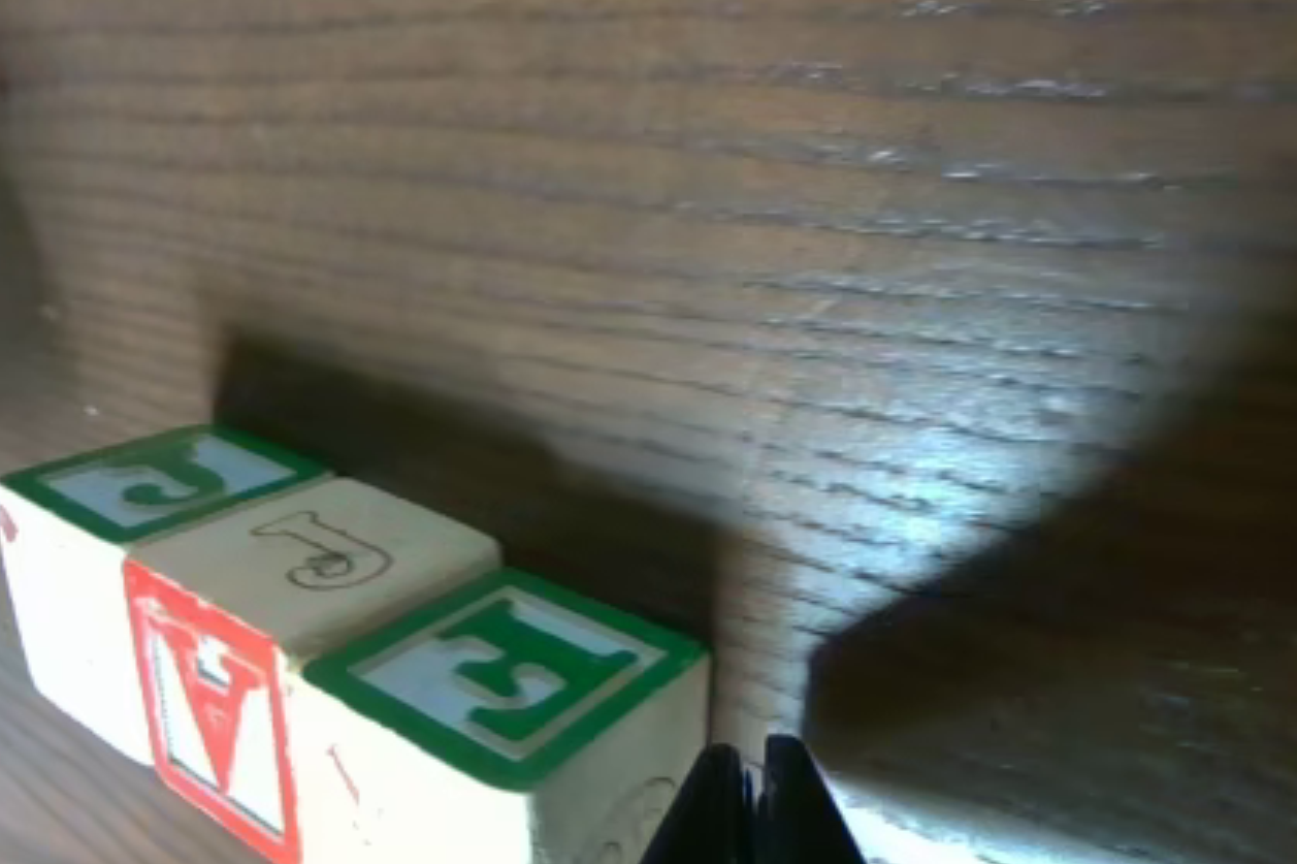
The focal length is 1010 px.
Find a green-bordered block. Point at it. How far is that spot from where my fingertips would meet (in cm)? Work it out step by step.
Where the fingertips would meet: pixel (731, 826), depth ≈ 9.5 cm
Green-bordered block: pixel (112, 497), depth ≈ 12.0 cm
Forward = object depth − fingertip depth = 12.0 − 9.5 = 2.5 cm
Right of the fingertips ≈ -7.4 cm
Down from the fingertips ≈ -3.0 cm
Straight-line distance = √(forward² + right² + down²) = √(2.5² + (-7.4)² + (-3.0)²) = 8.4 cm
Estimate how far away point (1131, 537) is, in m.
0.078
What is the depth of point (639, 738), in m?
0.096
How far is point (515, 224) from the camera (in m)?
0.104
